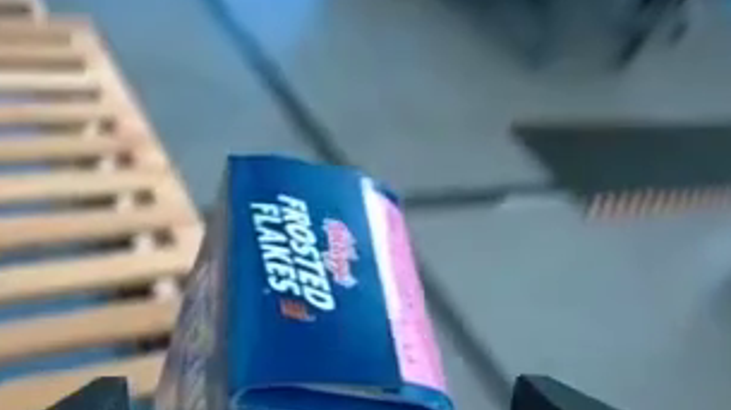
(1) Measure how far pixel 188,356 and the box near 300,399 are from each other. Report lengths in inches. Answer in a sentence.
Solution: The direct distance between pixel 188,356 and the box near 300,399 works out to 2.1in.
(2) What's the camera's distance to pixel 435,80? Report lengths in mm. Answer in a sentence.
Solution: The camera sees pixel 435,80 at a depth of 2909mm.
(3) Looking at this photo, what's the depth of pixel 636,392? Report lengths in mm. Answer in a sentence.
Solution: Along the camera's viewing axis, pixel 636,392 is 1940mm out.
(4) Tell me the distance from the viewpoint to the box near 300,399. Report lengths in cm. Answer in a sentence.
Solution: Looking through the camera, the box near 300,399 is about 12.9cm away.
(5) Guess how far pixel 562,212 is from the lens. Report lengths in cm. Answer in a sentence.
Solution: From where the picture was taken, pixel 562,212 is about 249.6cm away.
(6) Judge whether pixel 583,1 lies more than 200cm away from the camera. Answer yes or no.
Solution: Yes.
